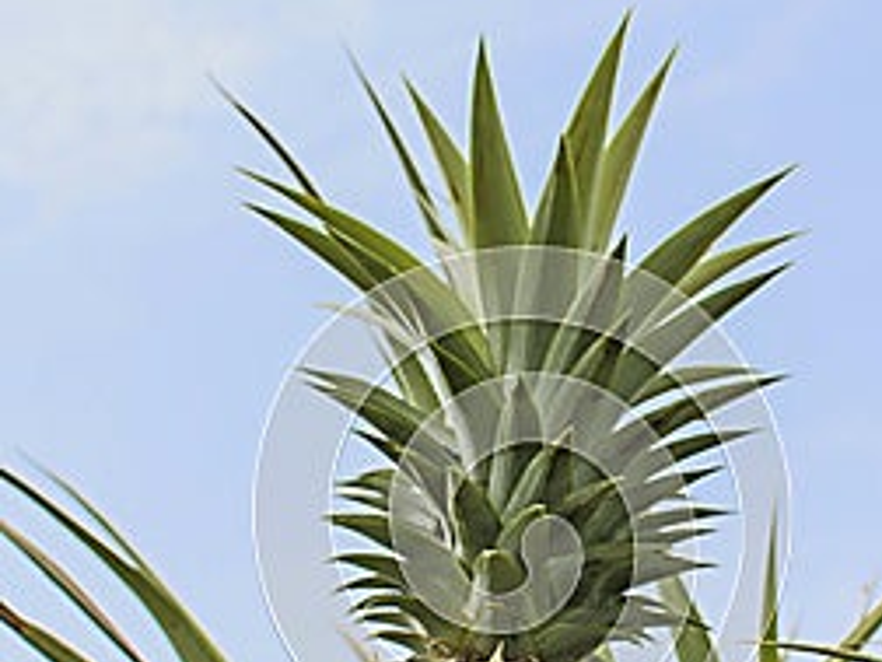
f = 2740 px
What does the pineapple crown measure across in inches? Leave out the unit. 5.0
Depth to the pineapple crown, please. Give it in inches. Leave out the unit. 31.2
